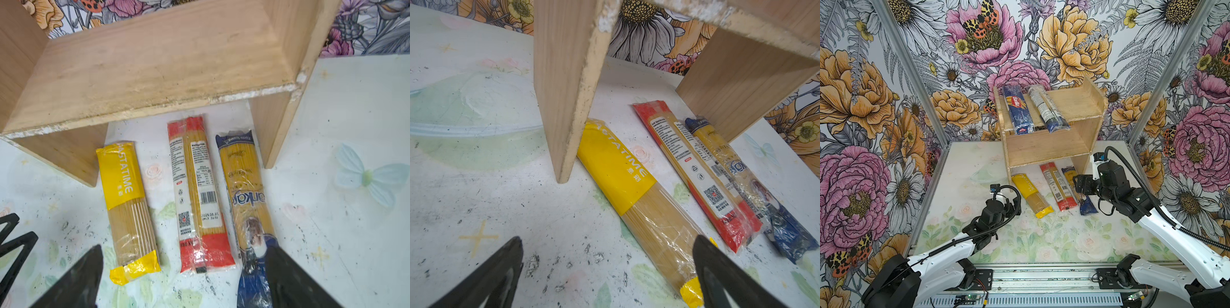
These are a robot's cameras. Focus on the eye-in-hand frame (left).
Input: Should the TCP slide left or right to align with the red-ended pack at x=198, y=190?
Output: right
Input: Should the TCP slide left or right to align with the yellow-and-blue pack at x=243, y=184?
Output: right
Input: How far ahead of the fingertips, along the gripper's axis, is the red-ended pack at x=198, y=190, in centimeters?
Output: roughly 22 centimeters
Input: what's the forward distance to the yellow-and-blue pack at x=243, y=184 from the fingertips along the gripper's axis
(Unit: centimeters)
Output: roughly 22 centimeters
